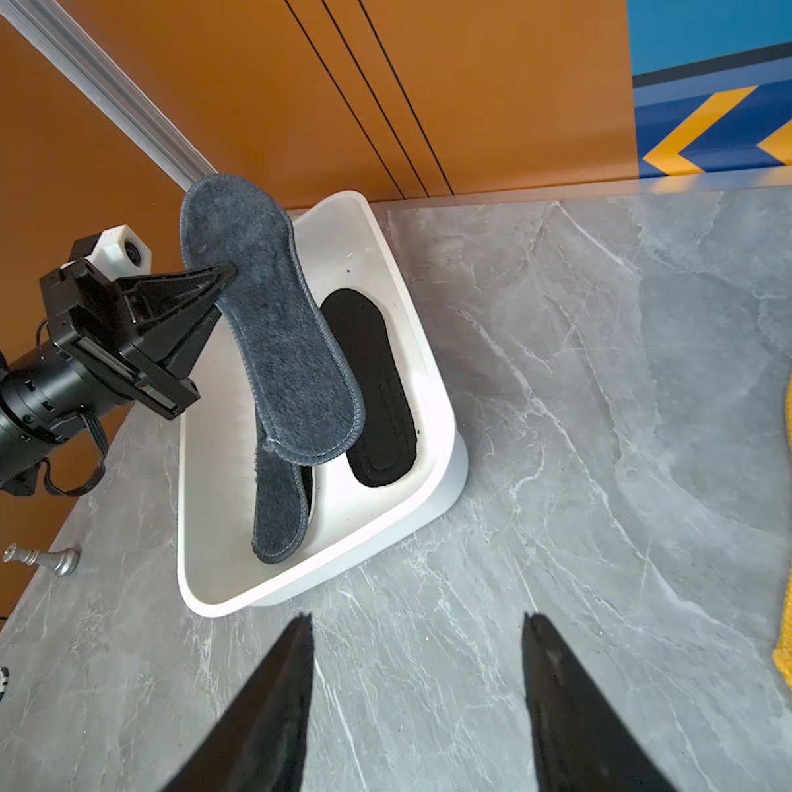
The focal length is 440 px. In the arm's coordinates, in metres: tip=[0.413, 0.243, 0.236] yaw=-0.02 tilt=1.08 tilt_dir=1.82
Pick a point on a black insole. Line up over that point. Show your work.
Black insole: at (385, 452)
Where the gripper would land: (585, 669)
Offset right in the image ≈ -0.136 m
Offset up in the image ≈ 0.150 m
Image right, in the arm's axes = (cos(yaw), sin(yaw)) = (cos(-0.02), sin(-0.02)) = (1.000, -0.020)
Image up, in the arm's axes = (-sin(yaw), cos(yaw)) = (0.020, 1.000)
Move = offset right · image right + offset up · image up = -0.136 · (1.000, -0.020) + 0.150 · (0.020, 1.000) = (-0.133, 0.153) m
Target = tip + move = (0.413, 0.243) + (-0.133, 0.153) = (0.280, 0.396) m
Distance to move = √((-0.133)² + 0.153²) = 0.203 m
Lined up before the move (within 0.02 m)? 0.203 ≥ 0.02, so no
